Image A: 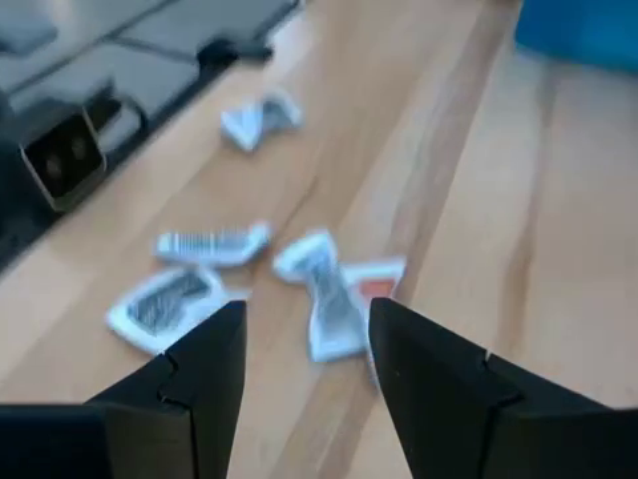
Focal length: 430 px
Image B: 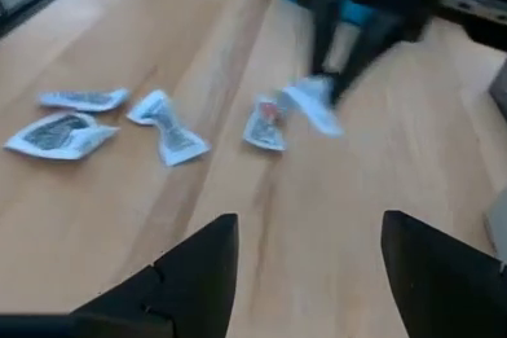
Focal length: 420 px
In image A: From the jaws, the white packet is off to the left as seen in the photo.
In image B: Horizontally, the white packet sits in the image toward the left.
